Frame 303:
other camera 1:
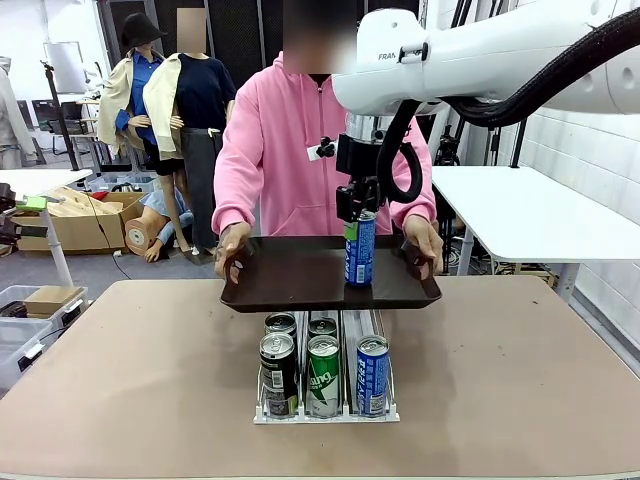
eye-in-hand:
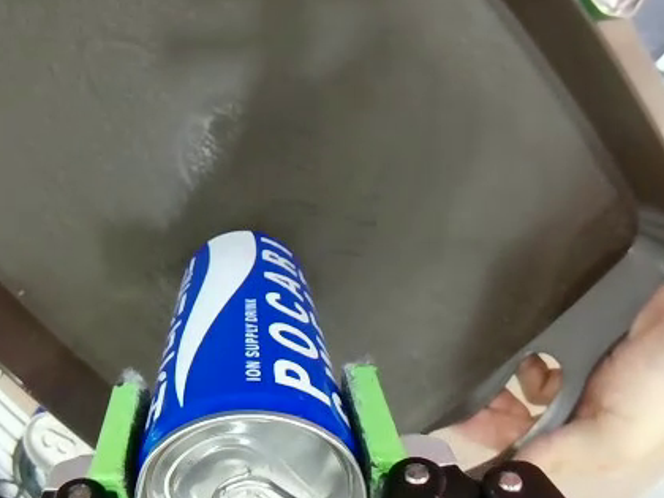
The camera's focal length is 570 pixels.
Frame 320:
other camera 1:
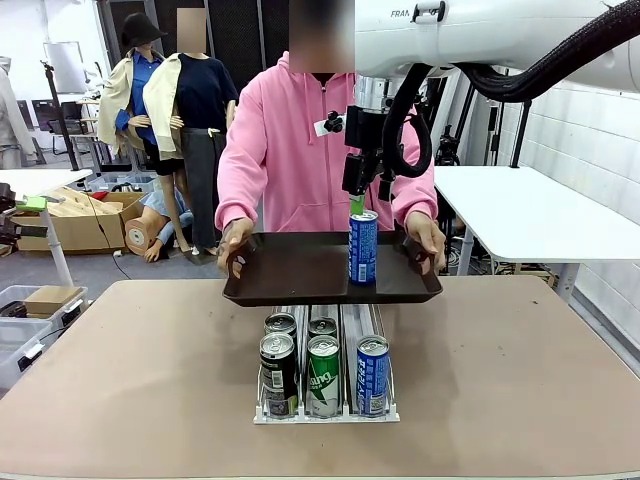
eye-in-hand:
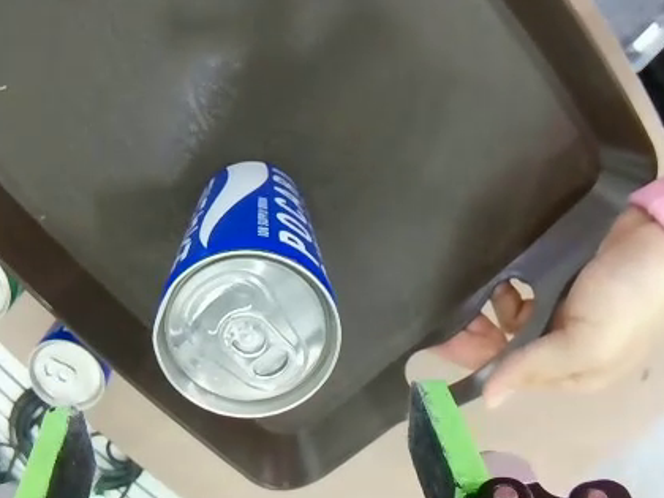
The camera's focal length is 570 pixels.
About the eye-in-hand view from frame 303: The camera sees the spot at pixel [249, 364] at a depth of 11.8 centimeters.
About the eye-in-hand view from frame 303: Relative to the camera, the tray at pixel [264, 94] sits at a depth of 23.3 centimeters.
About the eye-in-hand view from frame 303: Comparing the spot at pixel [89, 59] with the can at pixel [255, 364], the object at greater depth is the spot at pixel [89, 59].
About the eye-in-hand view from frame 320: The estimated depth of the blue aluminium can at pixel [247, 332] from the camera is 15.7 centimeters.
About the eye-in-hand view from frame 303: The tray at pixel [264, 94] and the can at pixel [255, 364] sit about 14.6 centimeters from each other.
